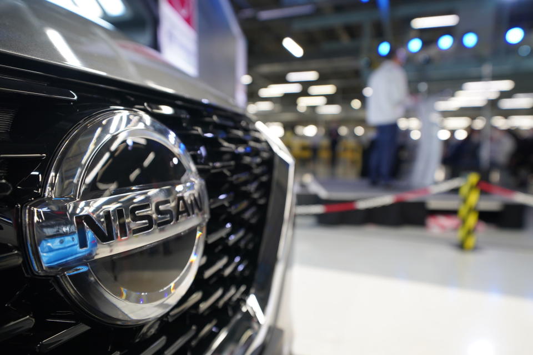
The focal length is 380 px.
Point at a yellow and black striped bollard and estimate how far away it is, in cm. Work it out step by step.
Position in the image: (468, 212)
Edge pixels: (466, 249), (471, 172)
Apparent size = sqrt((471 - 466)**2 + (249 - 172)**2) = 77 px
Real size ~ 87.4 cm
Distance from the camera = focal length * real size / apparent size = 380 * 87.4 / 77 = 431.3 cm
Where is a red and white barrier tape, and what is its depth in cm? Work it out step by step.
Position in the image: (379, 199)
Edge pixels: (297, 214), (464, 182)
Apparent size = sqrt((464 - 297)**2 + (214 - 182)**2) = 170 px
Real size ~ 214.0 cm
Distance from the camera = focal length * real size / apparent size = 380 * 214.0 / 170 = 478.4 cm
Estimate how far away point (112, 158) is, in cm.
130.6
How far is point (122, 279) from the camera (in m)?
1.302
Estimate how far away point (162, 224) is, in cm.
134.6
